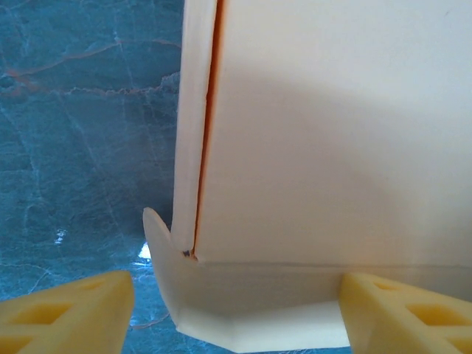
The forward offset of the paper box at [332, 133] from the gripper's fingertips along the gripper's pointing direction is 0.7 centimetres.
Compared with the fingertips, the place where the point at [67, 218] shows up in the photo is higher.
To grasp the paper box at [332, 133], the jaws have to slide right.
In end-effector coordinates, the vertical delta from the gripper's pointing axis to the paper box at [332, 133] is 4.9 centimetres up.
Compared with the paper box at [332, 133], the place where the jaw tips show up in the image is lower.
